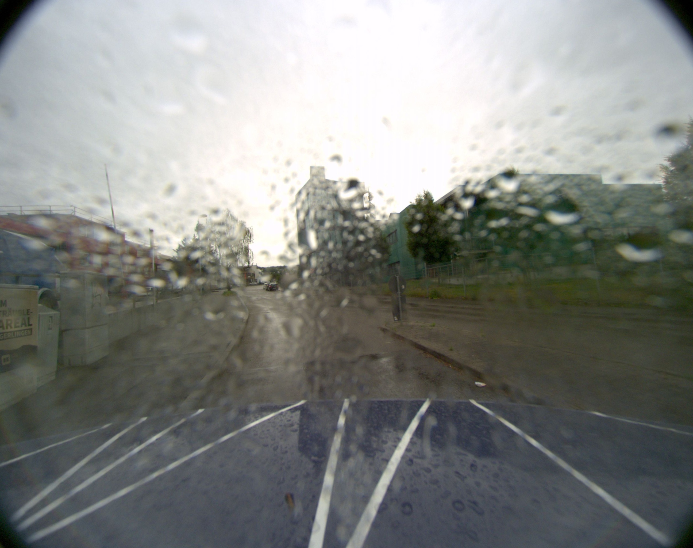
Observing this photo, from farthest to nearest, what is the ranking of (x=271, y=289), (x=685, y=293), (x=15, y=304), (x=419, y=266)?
1. (x=271, y=289)
2. (x=419, y=266)
3. (x=685, y=293)
4. (x=15, y=304)

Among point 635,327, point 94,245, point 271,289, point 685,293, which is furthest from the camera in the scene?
point 271,289

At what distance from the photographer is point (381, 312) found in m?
11.3

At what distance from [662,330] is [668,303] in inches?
104

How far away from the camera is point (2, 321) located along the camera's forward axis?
2795mm

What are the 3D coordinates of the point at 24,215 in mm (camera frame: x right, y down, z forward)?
(-34114, -6470, 25722)

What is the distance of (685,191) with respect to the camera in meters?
9.65

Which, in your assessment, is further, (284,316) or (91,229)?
(91,229)

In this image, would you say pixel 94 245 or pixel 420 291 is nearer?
pixel 420 291

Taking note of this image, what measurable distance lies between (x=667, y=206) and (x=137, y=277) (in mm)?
57284

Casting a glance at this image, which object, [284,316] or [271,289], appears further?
[271,289]

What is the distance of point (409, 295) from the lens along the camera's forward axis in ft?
53.1

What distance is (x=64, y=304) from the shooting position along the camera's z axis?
3968mm

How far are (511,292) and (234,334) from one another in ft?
44.2

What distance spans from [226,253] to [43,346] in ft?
130

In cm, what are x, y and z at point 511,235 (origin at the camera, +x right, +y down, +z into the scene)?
(839, -210, 1250)

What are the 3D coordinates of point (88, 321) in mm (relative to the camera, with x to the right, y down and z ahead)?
(-4542, 787, 4263)

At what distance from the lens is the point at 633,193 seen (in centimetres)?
1794

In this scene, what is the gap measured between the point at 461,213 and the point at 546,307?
705 inches

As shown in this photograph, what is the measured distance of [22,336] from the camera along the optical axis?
3.05 m

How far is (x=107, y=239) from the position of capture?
1212 inches

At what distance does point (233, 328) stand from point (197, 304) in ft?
43.0

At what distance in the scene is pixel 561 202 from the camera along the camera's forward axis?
16755 mm
